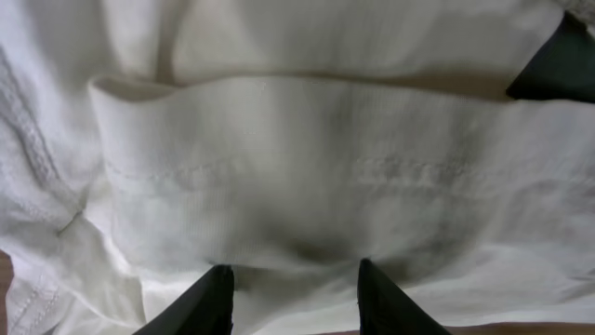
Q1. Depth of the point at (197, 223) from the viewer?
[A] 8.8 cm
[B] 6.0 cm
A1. A

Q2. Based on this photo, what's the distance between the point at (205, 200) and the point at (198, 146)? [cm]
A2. 1.6 cm

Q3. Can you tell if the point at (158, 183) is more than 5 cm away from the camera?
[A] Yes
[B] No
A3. A

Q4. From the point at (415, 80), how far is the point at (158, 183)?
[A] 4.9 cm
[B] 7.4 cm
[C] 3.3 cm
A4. B

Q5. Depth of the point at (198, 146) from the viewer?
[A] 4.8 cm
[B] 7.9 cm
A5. B

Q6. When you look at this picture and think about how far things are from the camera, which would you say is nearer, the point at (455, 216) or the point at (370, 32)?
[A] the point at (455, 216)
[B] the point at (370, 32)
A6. B

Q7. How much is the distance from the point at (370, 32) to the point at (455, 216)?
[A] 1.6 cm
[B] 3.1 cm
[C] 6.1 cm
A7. C

